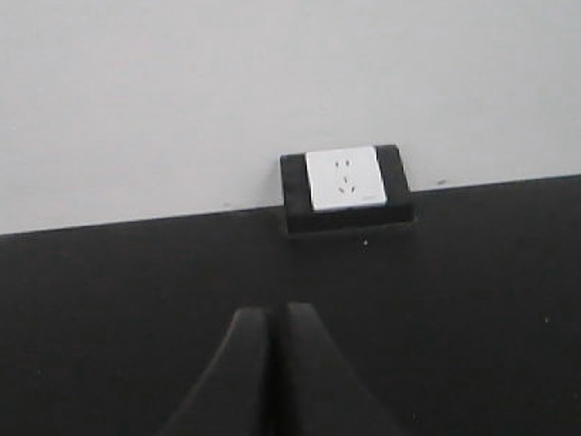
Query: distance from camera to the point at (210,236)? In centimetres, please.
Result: 80.9cm.
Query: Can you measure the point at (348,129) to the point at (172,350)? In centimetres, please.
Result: 36.6cm.
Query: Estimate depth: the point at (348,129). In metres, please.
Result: 0.847m.
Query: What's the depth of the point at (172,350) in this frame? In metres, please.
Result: 0.613m.
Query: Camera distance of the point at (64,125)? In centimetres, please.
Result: 80.8cm.
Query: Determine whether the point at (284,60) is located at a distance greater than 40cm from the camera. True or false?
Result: True.
